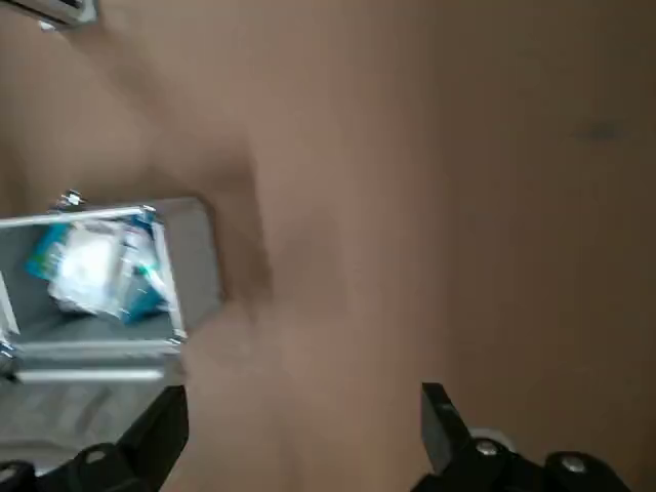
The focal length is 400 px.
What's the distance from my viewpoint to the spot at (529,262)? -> Around 48.6 cm.
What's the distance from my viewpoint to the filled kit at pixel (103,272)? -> Around 51.3 cm.
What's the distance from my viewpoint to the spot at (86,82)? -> Around 52.7 cm.
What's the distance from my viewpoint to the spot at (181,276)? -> Around 45.9 cm.
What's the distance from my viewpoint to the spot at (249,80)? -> Around 49.1 cm.
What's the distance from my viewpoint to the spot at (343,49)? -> Around 46.4 cm.
